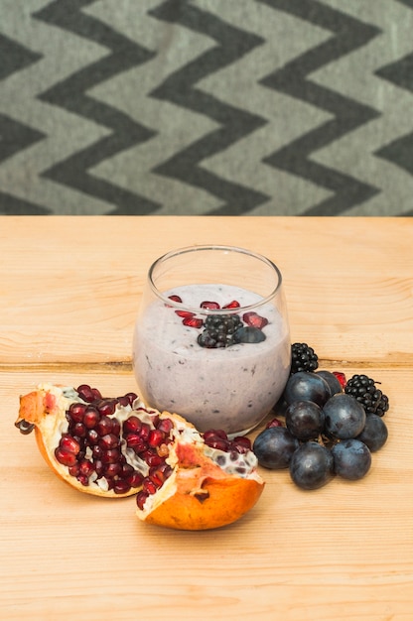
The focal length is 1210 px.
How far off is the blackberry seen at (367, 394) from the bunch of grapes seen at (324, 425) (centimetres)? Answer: Best guess: 4.0cm.
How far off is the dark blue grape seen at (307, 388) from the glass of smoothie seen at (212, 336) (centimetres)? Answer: Best guess: 7.5cm.
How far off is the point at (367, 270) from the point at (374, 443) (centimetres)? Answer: Best guess: 23.2cm.
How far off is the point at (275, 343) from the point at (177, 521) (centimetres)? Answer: Best guess: 12.0cm.
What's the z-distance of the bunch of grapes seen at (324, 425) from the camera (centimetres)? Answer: That's 67.4cm.
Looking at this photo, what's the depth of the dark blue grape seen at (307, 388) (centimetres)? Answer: I'd say 69.3cm.
